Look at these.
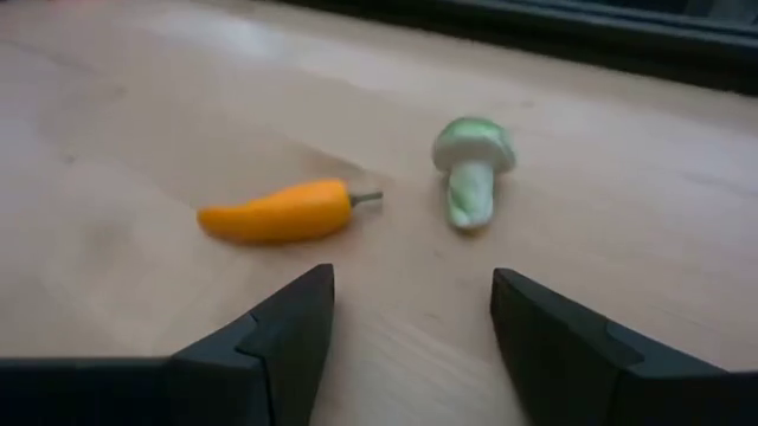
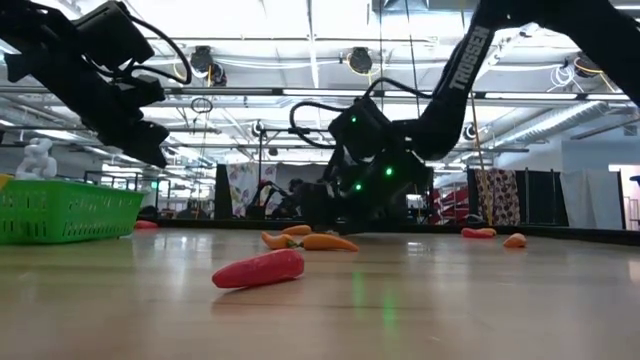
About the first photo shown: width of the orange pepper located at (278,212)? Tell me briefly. 0.7 in
